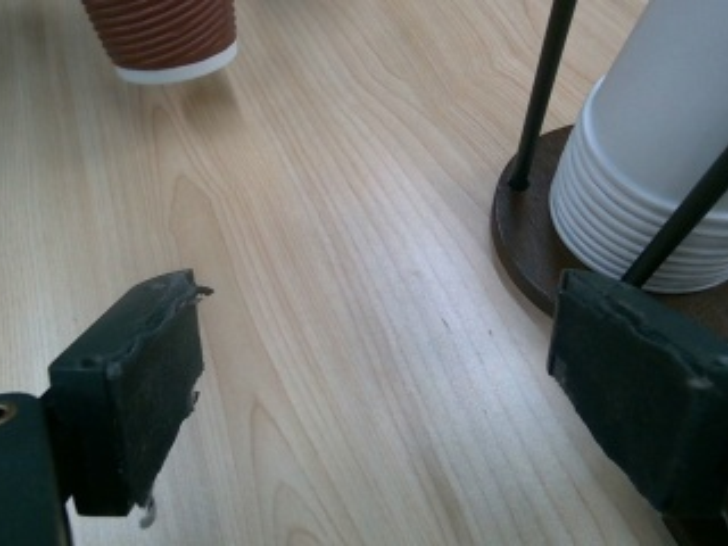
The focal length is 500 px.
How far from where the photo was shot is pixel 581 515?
0.16 meters

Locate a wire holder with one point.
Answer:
(540, 242)

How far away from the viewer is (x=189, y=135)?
261 mm

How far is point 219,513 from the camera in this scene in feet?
0.55

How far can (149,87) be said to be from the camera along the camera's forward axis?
0.928 ft

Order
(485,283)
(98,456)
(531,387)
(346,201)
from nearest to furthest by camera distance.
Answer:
(98,456) → (531,387) → (485,283) → (346,201)

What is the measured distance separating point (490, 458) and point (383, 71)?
0.677ft

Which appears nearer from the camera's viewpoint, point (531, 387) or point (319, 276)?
point (531, 387)

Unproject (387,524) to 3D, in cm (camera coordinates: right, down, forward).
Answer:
(0.8, 8.3, 16.4)

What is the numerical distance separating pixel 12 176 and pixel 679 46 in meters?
0.30

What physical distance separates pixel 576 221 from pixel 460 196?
0.06 metres

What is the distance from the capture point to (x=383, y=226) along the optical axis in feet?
0.73

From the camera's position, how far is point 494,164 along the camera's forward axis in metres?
0.24

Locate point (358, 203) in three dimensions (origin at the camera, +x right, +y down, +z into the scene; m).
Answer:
(-0.003, -0.032, 0.230)

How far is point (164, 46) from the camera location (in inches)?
8.36

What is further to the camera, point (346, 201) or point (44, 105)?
point (44, 105)

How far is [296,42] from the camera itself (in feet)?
0.96

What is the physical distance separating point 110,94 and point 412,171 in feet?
0.61
